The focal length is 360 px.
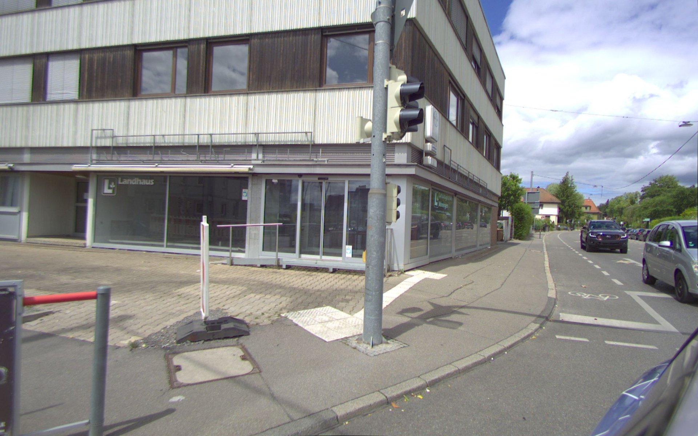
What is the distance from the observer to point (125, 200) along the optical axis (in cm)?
1247

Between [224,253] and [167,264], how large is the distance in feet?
5.84

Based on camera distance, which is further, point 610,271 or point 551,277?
point 610,271

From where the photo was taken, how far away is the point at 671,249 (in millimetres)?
7726

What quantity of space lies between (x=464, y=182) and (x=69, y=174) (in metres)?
14.5

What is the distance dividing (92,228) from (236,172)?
530cm

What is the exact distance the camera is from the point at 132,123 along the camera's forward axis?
10899 mm

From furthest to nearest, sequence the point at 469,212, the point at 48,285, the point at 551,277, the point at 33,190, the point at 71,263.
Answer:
1. the point at 469,212
2. the point at 33,190
3. the point at 551,277
4. the point at 71,263
5. the point at 48,285

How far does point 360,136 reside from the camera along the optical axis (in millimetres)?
4526

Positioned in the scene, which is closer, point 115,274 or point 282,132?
point 115,274

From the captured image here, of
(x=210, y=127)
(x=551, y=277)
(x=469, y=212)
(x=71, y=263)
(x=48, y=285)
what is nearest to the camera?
(x=48, y=285)

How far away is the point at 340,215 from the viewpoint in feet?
163

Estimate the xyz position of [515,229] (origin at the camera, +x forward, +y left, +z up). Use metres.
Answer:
(31.50, -14.91, -1.29)

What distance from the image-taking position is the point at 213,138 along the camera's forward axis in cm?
1018

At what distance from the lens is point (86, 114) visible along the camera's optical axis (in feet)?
37.2

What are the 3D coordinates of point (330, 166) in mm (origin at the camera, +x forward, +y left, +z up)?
(9101, 355, 1156)

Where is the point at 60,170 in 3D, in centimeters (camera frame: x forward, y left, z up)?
(1123, 883, 131)

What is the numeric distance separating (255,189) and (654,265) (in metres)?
10.4

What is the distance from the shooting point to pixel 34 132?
38.9 feet

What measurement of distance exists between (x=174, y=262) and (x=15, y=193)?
27.5 ft

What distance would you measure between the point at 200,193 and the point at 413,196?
10.9 meters

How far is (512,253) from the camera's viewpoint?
16328mm

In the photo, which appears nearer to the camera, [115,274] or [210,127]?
[115,274]
